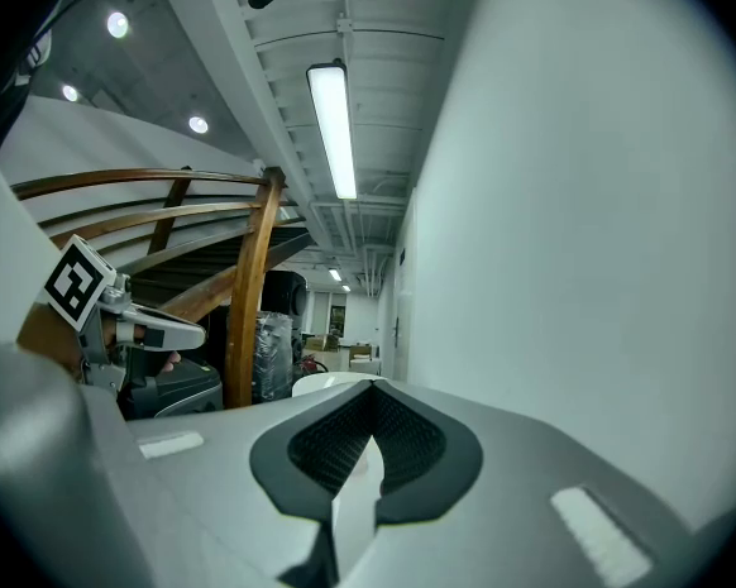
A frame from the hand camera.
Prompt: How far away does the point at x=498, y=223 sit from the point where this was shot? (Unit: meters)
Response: Roughly 0.379 m from the viewpoint.

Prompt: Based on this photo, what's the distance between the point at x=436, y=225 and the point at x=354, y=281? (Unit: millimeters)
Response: It's about 3122 mm.

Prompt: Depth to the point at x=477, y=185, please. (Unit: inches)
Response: That's 18.2 in.

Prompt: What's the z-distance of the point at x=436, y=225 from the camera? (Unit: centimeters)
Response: About 85.1 cm from the camera.

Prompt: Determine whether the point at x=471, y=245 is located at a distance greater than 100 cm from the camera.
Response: no

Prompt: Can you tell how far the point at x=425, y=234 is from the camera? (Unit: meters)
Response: About 1.039 m.

